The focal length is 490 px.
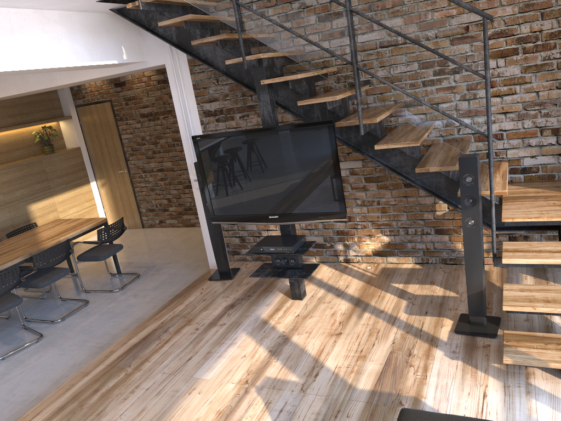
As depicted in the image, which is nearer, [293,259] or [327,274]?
[293,259]

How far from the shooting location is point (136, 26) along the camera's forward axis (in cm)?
487

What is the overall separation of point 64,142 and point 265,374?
6.39m

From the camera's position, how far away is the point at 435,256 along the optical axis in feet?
14.5

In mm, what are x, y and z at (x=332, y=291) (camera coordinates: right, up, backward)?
(457, -645, -4239)

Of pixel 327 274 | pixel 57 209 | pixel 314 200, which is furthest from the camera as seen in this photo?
pixel 57 209

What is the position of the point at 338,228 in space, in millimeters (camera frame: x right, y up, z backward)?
(561, -106, -4716)

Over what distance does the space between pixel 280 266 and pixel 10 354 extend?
8.85ft

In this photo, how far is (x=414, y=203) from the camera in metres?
4.33

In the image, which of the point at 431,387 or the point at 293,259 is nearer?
the point at 431,387

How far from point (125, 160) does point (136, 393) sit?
17.3 feet

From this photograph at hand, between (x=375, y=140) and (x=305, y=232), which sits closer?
(x=375, y=140)

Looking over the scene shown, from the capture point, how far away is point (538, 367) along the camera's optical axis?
2.70m

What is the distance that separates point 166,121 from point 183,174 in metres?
0.82

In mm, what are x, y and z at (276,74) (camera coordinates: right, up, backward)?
(-29, 1163, -3934)

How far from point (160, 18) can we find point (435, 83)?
251cm

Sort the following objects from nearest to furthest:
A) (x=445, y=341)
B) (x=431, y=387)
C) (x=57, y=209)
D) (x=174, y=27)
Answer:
(x=431, y=387) < (x=445, y=341) < (x=174, y=27) < (x=57, y=209)

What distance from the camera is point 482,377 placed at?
2.84 meters

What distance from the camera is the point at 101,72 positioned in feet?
17.3

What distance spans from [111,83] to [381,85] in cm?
549

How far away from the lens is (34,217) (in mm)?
7181

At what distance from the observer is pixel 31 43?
379 centimetres

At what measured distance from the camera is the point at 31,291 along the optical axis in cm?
605
